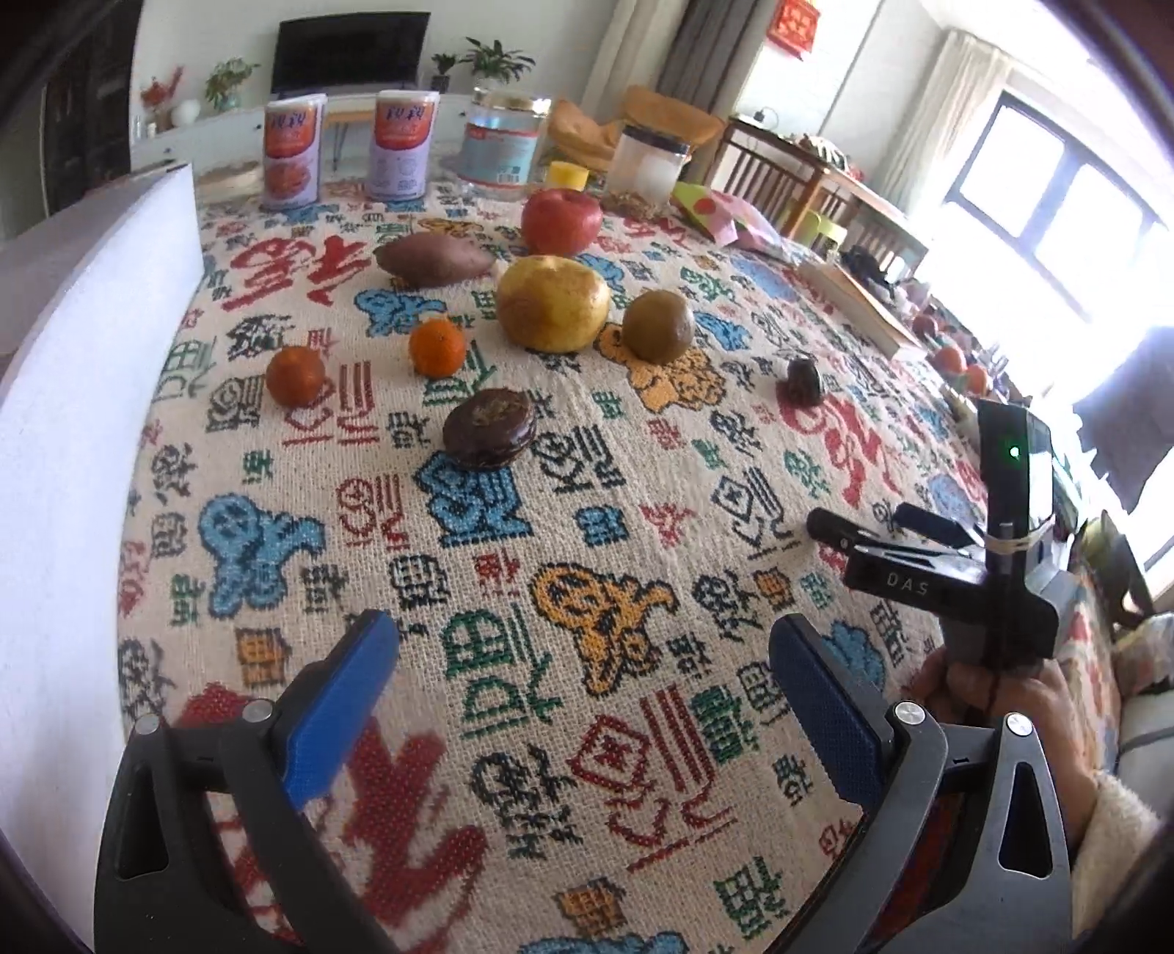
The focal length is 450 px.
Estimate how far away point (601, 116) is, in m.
1.958
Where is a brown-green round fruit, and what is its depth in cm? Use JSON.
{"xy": [658, 323], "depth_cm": 26.5}
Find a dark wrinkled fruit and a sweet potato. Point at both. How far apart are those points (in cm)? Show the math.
Dark wrinkled fruit: at (491, 428), depth ≈ 18.7 cm
Sweet potato: at (430, 260), depth ≈ 25.5 cm
Offset across the image ≈ 13.5 cm
Depth offset = 25.5 - 18.7 = 6.8 cm
Total distance = √(offset across the image² + depth offset²) = √(13.5² + 6.8²) = 15.1 cm
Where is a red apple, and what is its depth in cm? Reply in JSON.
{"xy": [560, 220], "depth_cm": 31.3}
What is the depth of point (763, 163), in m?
1.668
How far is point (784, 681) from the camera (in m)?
0.096
